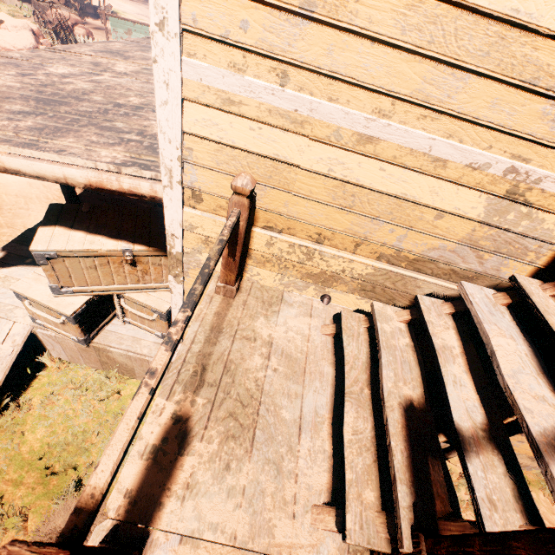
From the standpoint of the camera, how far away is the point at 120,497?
1513 mm

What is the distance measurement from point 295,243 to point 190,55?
1.48 metres

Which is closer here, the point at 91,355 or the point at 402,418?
the point at 402,418

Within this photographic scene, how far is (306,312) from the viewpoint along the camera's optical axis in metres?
2.73

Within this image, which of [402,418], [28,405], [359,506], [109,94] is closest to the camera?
[359,506]

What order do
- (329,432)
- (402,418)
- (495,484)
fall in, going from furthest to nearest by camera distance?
(329,432)
(402,418)
(495,484)

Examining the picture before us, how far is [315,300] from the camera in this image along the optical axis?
2.87 m

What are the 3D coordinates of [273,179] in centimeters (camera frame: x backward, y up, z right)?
(-212, 75, -3)

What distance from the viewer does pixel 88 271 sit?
3766 millimetres

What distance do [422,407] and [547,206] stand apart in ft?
5.41

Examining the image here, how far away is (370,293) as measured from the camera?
2773 millimetres

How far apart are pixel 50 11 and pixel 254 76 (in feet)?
77.0

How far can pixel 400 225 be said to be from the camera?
2213 millimetres

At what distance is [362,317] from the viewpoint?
250 cm

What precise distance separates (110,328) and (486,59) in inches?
215

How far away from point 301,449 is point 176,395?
3.06ft

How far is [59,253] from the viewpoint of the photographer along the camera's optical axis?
11.2ft

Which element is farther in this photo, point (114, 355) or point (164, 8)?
point (114, 355)

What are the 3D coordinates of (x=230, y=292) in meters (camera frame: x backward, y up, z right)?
(-2.58, -0.14, -0.44)

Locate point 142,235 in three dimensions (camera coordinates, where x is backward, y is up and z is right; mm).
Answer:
(-3852, 584, -1872)

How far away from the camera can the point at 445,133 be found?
5.74ft

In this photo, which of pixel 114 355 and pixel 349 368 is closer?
pixel 349 368

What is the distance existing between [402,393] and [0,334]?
224 inches
